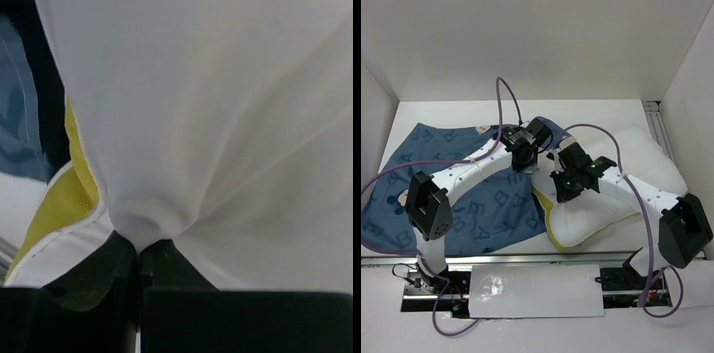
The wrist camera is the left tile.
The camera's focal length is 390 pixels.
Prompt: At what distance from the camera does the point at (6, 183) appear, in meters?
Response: 0.264 meters

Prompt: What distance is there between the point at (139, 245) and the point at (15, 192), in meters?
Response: 0.189 meters

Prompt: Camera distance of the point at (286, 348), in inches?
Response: 1.2 inches

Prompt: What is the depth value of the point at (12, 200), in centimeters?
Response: 26.9 centimeters

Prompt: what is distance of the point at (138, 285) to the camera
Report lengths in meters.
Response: 0.079 meters

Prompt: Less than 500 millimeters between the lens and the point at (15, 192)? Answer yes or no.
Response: yes

